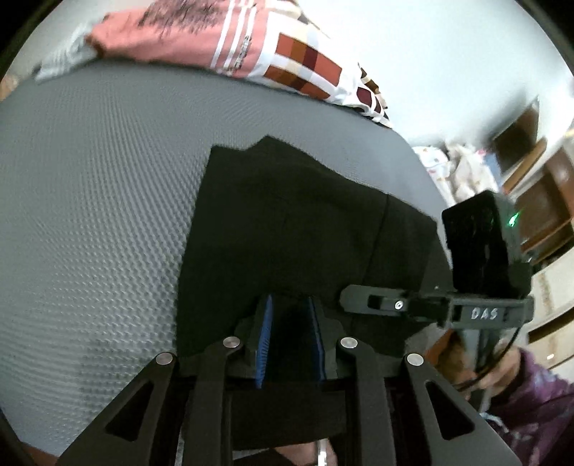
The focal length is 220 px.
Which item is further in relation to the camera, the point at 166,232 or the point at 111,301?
the point at 166,232

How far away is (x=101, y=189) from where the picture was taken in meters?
0.133

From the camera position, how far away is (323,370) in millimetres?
65

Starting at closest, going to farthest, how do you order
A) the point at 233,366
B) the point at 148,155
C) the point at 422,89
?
the point at 233,366 < the point at 148,155 < the point at 422,89

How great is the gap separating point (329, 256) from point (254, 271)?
0.053 m

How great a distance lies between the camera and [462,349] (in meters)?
0.127

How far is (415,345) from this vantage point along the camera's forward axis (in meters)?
0.220

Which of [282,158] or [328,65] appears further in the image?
[328,65]

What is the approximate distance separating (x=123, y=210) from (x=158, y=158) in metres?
0.066

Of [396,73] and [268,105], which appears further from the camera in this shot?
[396,73]

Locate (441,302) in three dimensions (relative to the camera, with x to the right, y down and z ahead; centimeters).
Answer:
(9.1, 3.6, 10.4)

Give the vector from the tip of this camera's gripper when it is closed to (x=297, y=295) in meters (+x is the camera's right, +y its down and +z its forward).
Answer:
(0.007, 0.001, 0.013)

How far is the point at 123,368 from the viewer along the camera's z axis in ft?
0.306

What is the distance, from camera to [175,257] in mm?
146

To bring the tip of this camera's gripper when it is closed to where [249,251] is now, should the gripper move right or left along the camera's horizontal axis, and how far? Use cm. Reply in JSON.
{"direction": "left", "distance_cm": 2.6}

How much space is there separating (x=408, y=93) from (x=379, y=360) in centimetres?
91.3

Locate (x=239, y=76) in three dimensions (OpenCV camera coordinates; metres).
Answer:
(-0.087, -0.297, 0.309)

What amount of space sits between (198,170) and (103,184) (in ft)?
0.309

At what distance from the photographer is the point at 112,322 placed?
0.103 m

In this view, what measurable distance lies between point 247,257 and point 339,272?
66 mm

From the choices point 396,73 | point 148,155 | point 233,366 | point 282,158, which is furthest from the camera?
point 396,73

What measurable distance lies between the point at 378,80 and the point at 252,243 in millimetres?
748

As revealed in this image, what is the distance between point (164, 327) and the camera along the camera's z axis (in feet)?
0.398

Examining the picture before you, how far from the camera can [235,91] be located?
0.952 feet

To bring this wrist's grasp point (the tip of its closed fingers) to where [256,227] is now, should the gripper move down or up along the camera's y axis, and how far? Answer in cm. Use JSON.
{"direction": "up", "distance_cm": 4.5}

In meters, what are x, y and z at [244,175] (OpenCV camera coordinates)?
(-0.035, -0.053, 0.170)

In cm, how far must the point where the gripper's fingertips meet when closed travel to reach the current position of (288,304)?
1.3
